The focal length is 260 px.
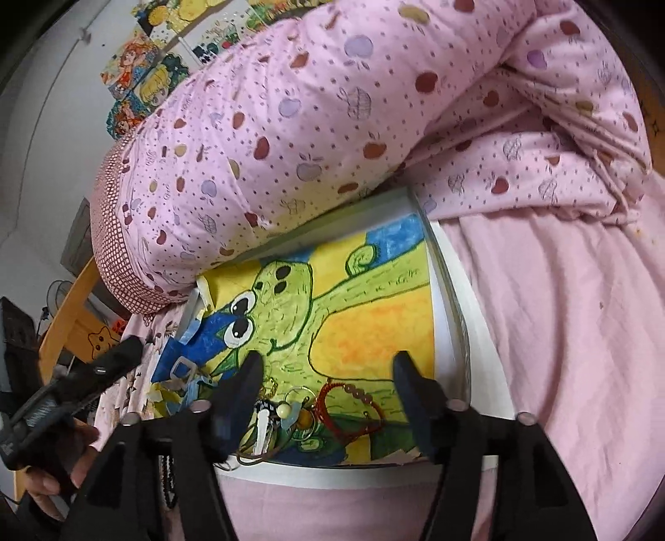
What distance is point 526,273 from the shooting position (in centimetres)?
15.9

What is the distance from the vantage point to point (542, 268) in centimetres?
15.2

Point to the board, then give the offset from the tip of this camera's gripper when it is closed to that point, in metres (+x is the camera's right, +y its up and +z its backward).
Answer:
[374, 329], offset (0.038, 0.004, -0.081)

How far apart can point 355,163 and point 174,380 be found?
309mm

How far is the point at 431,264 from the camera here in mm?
215

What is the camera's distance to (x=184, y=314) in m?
0.346

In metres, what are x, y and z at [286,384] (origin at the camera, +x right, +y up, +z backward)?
(-0.039, -0.086, -0.222)

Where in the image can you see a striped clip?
[264, 425]

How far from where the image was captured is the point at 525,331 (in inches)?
5.47

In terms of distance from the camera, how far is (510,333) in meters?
0.147

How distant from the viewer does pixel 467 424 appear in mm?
63

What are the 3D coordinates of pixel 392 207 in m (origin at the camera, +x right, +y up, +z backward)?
(0.070, 0.090, -0.261)

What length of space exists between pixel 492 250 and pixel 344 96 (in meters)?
0.171

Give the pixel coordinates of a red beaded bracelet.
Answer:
(353, 412)

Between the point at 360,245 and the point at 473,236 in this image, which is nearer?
the point at 473,236

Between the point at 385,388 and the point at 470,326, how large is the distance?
7.9 centimetres

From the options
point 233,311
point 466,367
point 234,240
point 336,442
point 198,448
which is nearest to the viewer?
point 198,448

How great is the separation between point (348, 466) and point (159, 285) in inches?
13.99

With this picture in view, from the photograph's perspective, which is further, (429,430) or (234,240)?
(234,240)

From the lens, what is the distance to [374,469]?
144 millimetres
